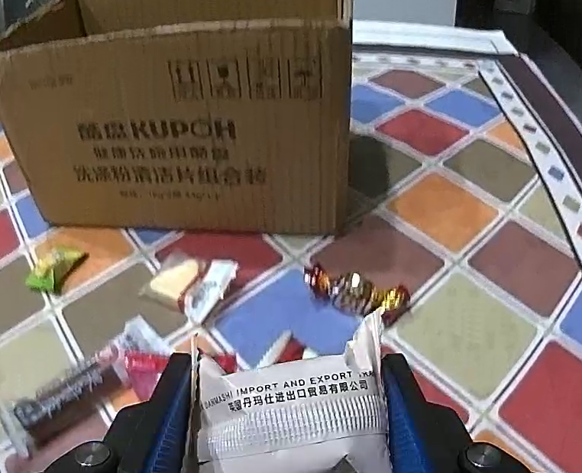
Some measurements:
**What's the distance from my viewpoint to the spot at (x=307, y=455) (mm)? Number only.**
87

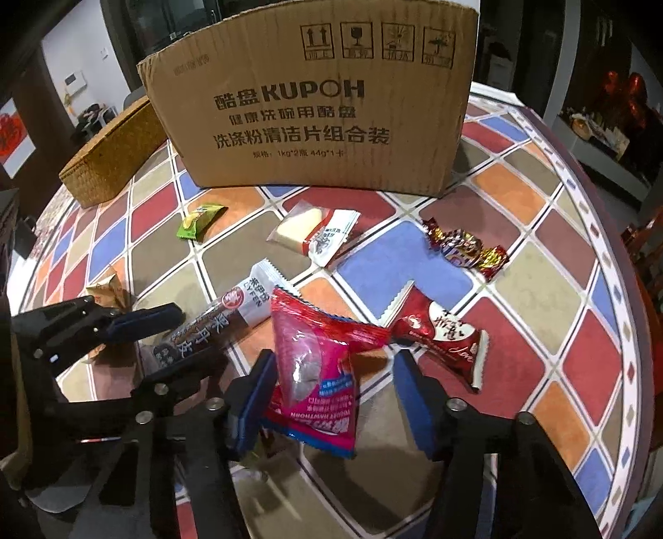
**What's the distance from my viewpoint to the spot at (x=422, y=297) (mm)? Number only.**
129

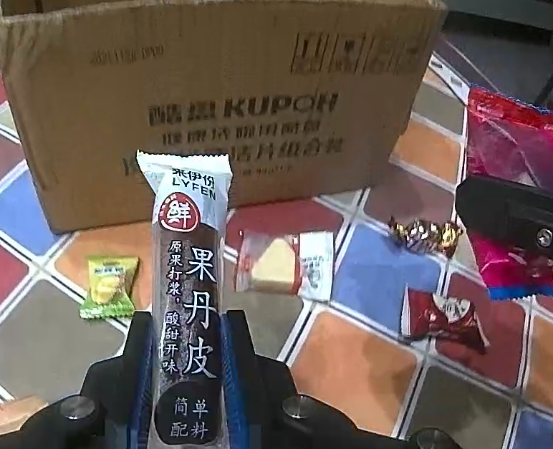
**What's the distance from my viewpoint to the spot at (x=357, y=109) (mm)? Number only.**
246

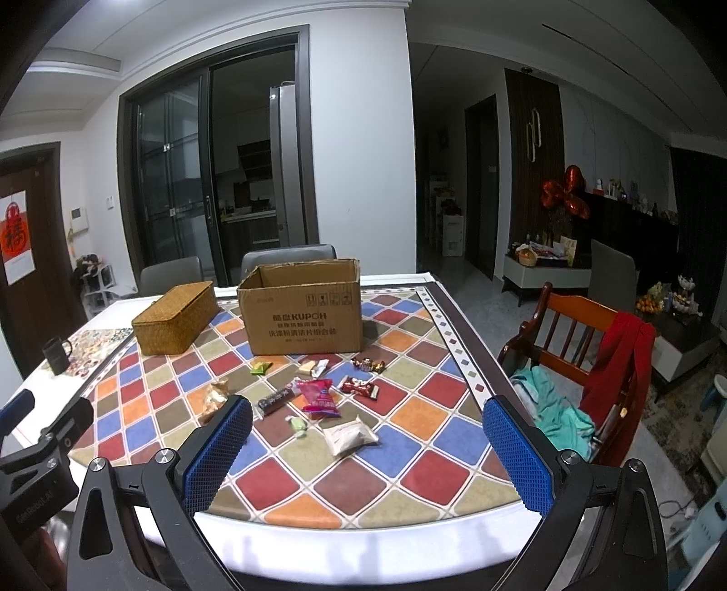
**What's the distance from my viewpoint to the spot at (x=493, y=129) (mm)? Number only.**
2310

